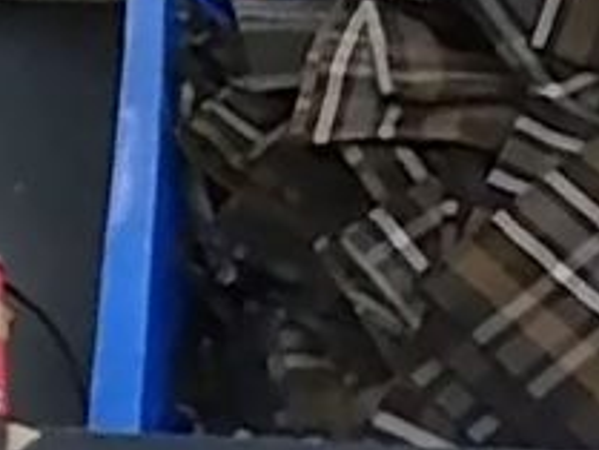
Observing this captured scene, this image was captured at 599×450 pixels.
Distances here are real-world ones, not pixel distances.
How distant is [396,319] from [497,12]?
0.453ft

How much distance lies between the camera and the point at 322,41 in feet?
2.209

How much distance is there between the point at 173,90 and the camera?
690 millimetres

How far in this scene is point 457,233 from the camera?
603 millimetres

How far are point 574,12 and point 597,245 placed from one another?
0.347 feet

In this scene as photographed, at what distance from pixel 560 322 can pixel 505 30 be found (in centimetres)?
13.8

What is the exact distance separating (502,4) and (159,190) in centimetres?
15.7

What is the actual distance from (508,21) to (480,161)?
0.066m

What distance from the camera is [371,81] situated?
649 millimetres

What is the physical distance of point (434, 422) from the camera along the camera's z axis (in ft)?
1.825

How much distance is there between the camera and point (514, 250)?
23.02 inches

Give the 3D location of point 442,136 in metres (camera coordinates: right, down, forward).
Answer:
(0.056, -0.034, 0.625)

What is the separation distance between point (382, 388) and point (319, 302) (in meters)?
0.053

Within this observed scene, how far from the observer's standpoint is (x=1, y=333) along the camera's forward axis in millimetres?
449

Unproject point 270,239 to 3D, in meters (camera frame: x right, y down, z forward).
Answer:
(-0.011, 0.006, 0.637)

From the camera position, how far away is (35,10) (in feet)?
6.656

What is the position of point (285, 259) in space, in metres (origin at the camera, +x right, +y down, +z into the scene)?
(-0.006, 0.014, 0.632)

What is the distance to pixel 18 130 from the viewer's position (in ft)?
6.957
